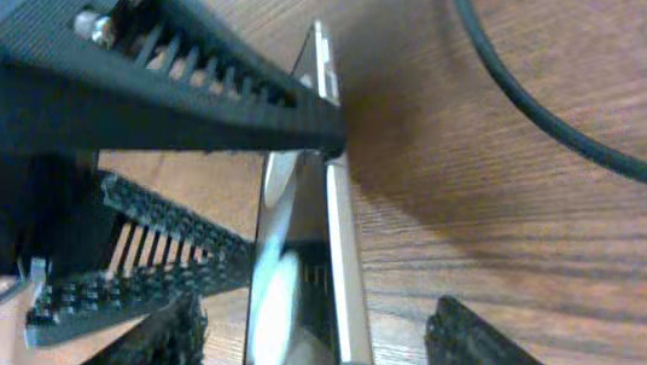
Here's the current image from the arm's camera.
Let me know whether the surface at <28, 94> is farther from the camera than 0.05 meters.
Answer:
Yes
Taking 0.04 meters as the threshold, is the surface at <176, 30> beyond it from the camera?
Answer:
Yes
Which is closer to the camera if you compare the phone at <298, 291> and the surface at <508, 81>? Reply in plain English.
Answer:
The phone at <298, 291>, by the look of it.
